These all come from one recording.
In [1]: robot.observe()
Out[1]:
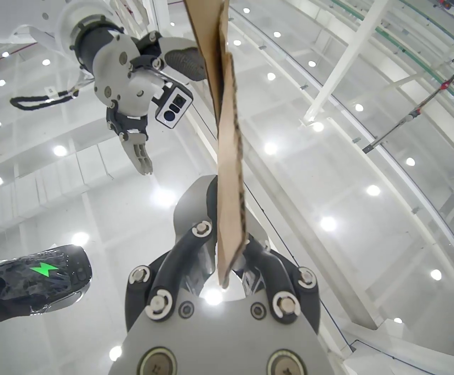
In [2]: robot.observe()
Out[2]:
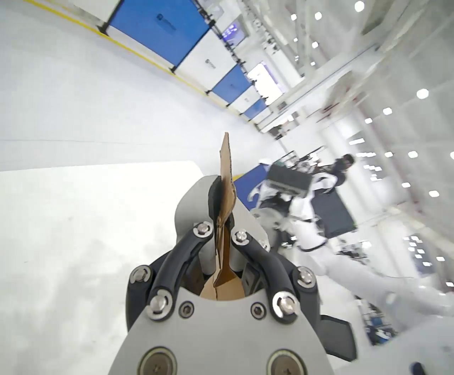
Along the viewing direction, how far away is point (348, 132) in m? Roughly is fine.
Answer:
6.2 metres
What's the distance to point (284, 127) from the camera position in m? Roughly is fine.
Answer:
7.2 metres
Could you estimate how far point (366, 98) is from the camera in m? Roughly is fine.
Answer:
5.4 metres
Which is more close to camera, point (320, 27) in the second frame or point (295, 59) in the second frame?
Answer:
Point (320, 27) in the second frame
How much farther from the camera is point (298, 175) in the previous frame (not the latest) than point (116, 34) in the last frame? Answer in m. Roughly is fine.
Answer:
1.6 metres
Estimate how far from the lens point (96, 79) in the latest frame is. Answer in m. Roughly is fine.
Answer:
1.6 metres
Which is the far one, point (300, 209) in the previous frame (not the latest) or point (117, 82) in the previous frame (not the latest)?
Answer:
Point (300, 209) in the previous frame (not the latest)
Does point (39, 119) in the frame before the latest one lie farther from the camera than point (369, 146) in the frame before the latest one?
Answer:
Yes
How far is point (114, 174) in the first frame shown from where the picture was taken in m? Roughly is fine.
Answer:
4.3 metres
